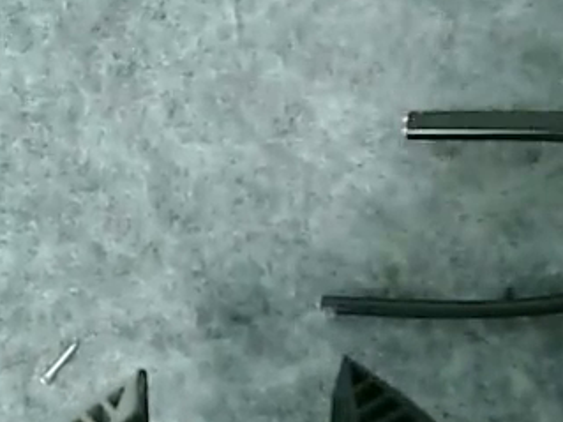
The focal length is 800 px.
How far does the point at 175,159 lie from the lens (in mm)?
128

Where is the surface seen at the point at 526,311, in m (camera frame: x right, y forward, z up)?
(0.037, 0.124, -0.015)

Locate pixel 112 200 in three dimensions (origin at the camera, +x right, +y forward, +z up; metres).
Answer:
(-0.027, 0.127, 0.002)

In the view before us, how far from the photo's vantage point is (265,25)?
0.430 ft

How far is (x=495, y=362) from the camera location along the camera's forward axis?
125 millimetres

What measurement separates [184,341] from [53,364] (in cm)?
2.1

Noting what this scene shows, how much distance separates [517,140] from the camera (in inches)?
5.08

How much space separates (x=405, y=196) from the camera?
0.421 feet

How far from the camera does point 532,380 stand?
0.125 m

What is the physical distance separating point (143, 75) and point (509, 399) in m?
0.077

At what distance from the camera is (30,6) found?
13.2 cm

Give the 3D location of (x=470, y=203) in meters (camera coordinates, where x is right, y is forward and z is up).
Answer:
(0.029, 0.129, 0.001)

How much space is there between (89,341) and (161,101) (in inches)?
1.58

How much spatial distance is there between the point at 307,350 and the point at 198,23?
0.055 meters

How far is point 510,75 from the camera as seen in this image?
0.429 feet

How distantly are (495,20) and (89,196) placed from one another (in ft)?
0.230

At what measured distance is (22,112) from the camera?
13.0cm
